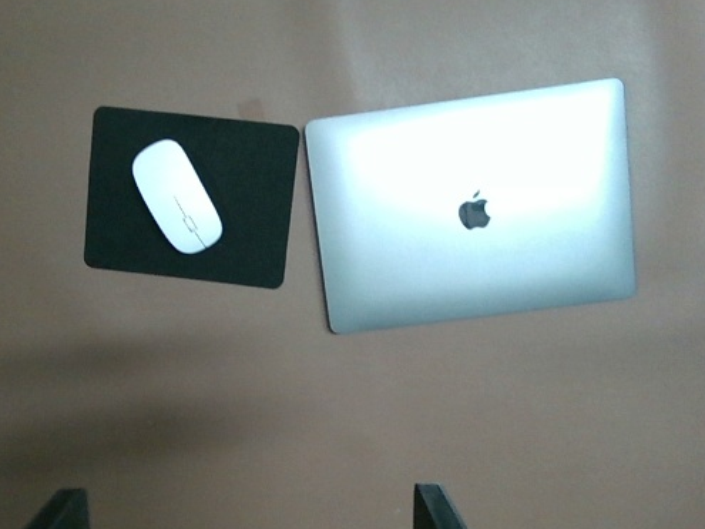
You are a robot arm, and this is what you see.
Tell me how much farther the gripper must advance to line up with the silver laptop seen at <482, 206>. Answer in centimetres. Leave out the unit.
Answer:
38.2
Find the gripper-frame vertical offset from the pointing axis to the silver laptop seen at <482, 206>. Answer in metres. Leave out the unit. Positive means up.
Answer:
0.111
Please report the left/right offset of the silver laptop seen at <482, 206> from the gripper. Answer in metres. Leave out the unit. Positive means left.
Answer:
-0.197
